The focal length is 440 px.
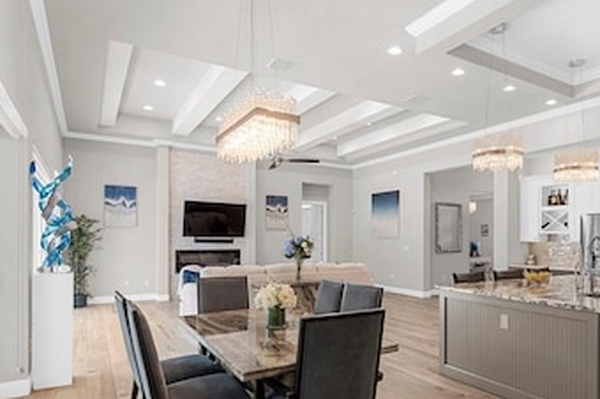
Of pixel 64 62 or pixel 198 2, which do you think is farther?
pixel 64 62

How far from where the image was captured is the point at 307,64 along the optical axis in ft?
16.7

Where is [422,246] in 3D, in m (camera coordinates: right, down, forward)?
(2.64, 1.01, 9.03)

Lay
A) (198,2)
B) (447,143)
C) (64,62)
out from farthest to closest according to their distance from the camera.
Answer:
(447,143)
(64,62)
(198,2)

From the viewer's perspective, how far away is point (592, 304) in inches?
104

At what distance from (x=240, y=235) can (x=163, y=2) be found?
242 inches

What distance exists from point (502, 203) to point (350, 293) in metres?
5.27

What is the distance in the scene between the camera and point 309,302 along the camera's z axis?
5.14 metres

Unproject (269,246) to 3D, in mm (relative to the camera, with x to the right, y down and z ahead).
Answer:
(-627, 1152, 10574)

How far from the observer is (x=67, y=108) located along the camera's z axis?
747 centimetres

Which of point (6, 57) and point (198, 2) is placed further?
point (198, 2)

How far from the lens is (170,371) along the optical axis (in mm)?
2723

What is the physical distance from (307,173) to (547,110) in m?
6.03

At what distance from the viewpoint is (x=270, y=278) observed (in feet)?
20.8

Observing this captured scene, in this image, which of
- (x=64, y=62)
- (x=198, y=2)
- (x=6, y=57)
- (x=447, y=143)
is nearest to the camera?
(x=6, y=57)

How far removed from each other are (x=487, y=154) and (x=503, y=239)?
3387 mm

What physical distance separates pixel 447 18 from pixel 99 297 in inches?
313

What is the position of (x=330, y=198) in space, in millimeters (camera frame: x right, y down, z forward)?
(882, 33, 11379)

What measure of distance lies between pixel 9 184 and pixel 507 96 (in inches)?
213

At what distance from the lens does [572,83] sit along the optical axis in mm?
5524

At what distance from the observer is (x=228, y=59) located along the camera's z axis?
16.5ft

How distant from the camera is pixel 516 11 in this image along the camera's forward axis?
328cm

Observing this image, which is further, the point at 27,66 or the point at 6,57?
the point at 27,66
